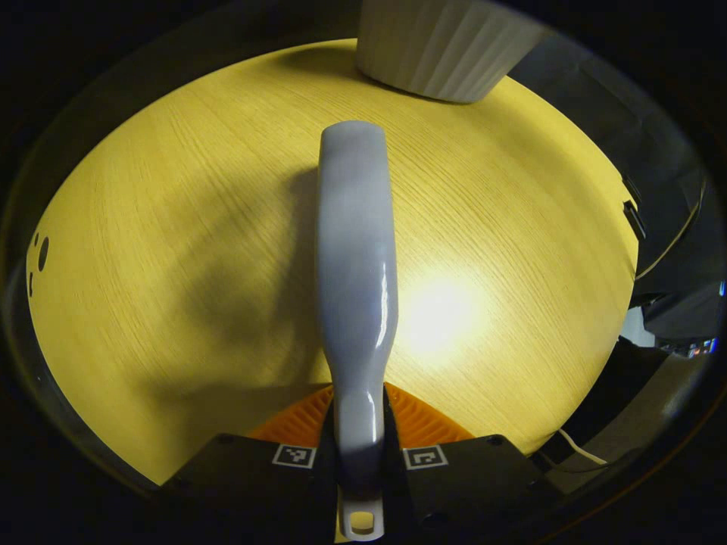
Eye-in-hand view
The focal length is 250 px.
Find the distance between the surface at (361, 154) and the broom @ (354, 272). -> I get 6.5 centimeters.
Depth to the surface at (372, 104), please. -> Estimated at 17.1 centimeters.
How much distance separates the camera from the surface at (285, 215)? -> It's roughly 14.1 centimeters from the lens.
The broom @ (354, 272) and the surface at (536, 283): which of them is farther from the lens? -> The surface at (536, 283), it's more distant.
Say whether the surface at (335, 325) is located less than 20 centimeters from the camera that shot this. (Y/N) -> Y.
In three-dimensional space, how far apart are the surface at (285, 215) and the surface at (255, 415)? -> Somewhere around 14.6 centimeters.
